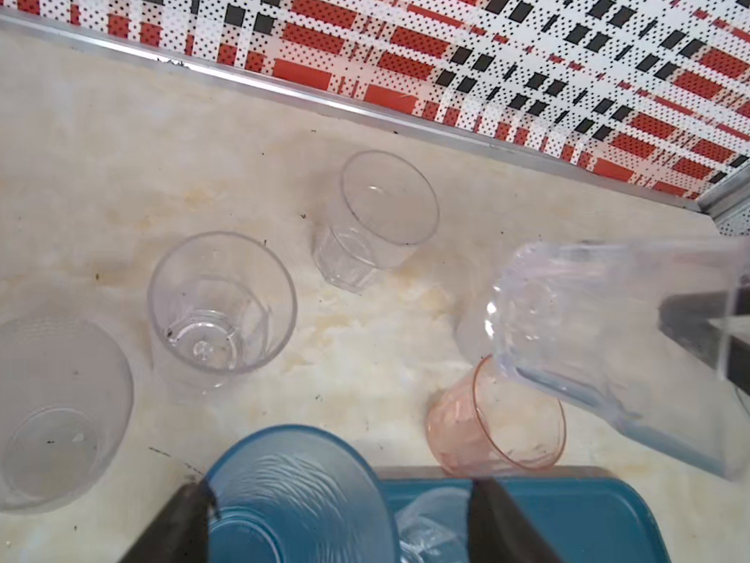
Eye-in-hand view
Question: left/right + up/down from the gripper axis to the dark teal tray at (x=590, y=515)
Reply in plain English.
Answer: You'd move 20.5 cm right and 27.9 cm down.

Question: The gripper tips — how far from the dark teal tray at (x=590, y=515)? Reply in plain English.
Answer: Distance is 39.5 cm.

